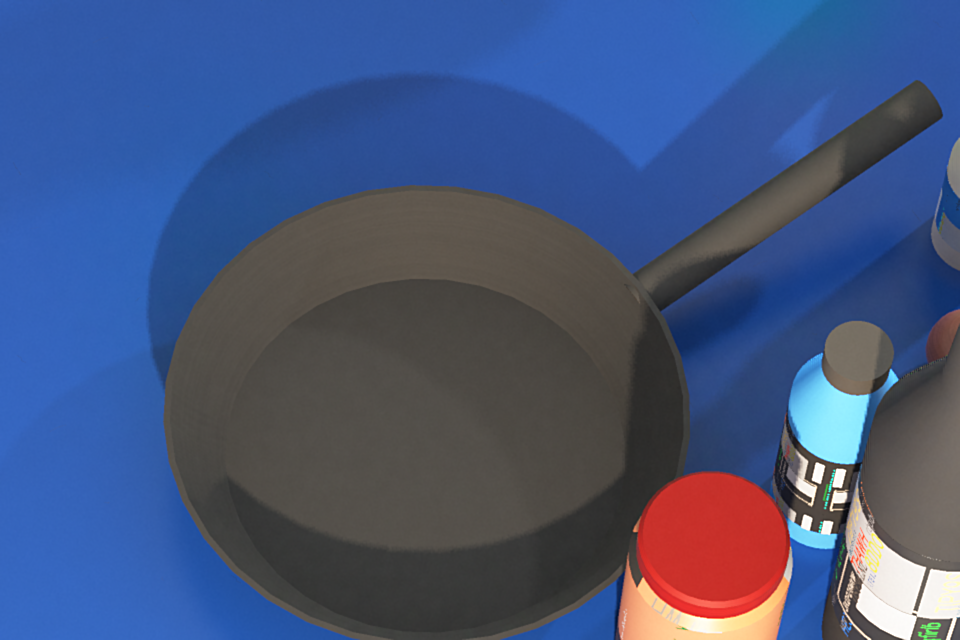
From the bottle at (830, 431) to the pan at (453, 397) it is 0.20 m.
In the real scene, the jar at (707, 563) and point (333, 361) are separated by 0.26 m, point to point.
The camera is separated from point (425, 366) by 1.80 m.
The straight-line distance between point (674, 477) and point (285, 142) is 0.28 m.
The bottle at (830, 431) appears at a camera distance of 1.67 m.
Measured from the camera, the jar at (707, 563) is 1.61 m away.
